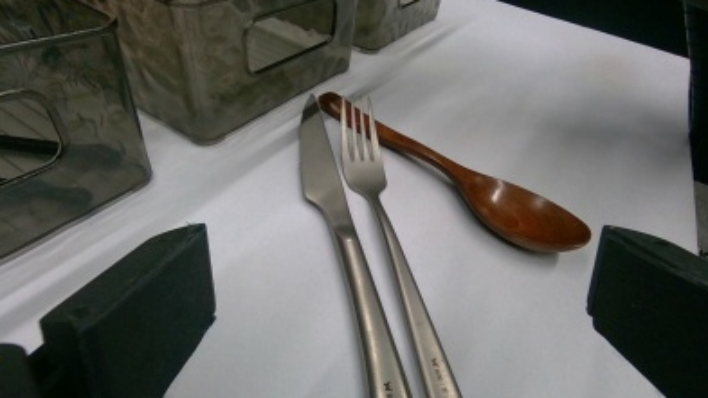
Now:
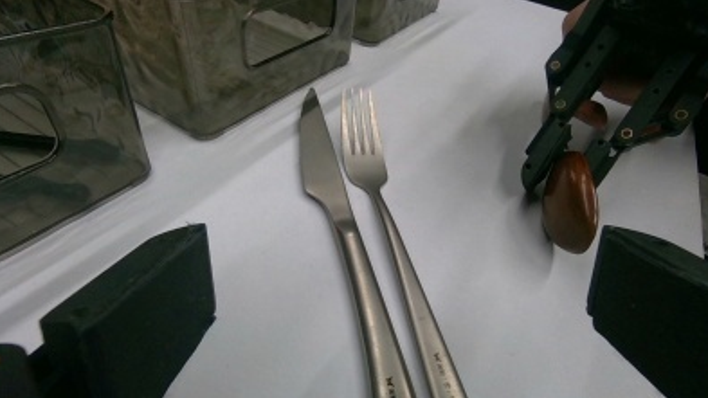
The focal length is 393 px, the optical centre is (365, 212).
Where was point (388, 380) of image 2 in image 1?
[386, 385]
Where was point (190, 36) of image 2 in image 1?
[192, 44]
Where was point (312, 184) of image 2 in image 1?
[312, 190]
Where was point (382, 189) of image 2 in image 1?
[381, 196]
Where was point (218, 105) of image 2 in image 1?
[220, 111]
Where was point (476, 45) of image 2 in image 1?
[475, 53]
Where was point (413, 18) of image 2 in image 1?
[412, 26]
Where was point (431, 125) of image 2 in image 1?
[430, 132]
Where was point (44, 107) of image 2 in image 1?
[48, 112]
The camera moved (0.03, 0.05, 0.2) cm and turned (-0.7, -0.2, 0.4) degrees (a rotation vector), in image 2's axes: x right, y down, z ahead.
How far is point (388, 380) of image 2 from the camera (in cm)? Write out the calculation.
Match in image 1: (386, 385)
Lens distortion: small
Without the rotation = (386, 385) rotated by (0.7, 0.2, -0.4) degrees = (388, 379)
Disparity in y = 379 - 380 = -1 px, too small to triangulate
Estimated depth ≈ 13.8 cm
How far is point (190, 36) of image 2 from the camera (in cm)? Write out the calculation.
Match in image 1: (192, 44)
Lens distortion: small
Without the rotation = (192, 44) rotated by (0.7, 0.2, -0.4) degrees = (192, 40)
Disparity in y = 40 - 36 = 4 px, too small to triangulate
Estimated depth ≈ 18.2 cm
